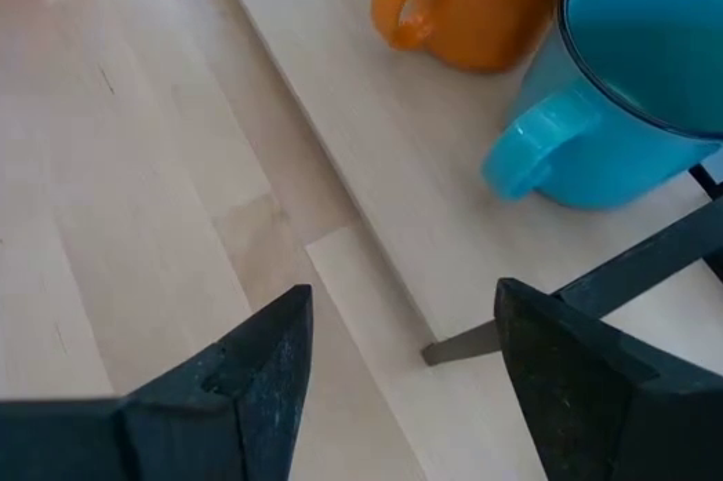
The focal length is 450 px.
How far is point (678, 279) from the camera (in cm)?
30.2
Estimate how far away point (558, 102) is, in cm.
20.4
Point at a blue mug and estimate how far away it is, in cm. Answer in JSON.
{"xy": [664, 75], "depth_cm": 24.6}
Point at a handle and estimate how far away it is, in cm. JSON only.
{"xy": [516, 168], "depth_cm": 21.7}
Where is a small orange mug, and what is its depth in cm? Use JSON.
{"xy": [476, 24], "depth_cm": 25.8}
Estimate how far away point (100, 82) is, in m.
0.339
